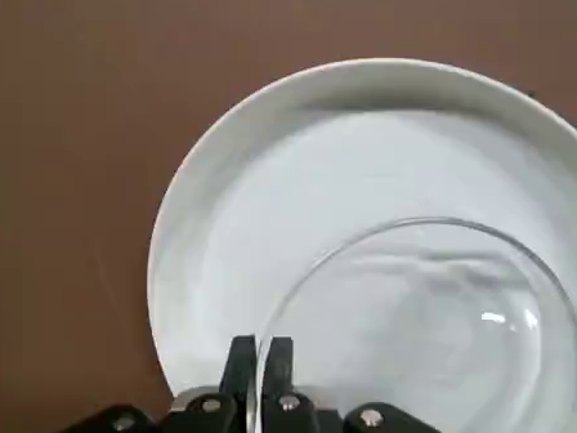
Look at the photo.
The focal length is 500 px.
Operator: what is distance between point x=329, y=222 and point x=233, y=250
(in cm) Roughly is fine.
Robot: 4 centimetres.
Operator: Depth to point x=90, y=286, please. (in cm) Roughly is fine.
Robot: 24 centimetres.
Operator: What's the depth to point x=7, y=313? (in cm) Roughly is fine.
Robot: 27 centimetres.
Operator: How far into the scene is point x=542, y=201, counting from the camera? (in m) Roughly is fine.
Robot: 0.17 metres.
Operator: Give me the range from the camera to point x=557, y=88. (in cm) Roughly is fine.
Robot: 16 centimetres.
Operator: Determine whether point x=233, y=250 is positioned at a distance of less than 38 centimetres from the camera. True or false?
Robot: True.
